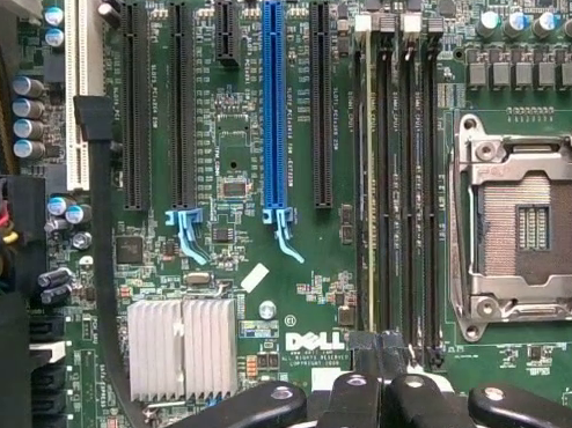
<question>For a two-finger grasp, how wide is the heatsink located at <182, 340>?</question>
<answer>~45 millimeters</answer>
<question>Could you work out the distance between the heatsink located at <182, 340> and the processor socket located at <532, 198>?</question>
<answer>~168 millimeters</answer>
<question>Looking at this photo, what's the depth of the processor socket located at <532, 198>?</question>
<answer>~206 millimeters</answer>
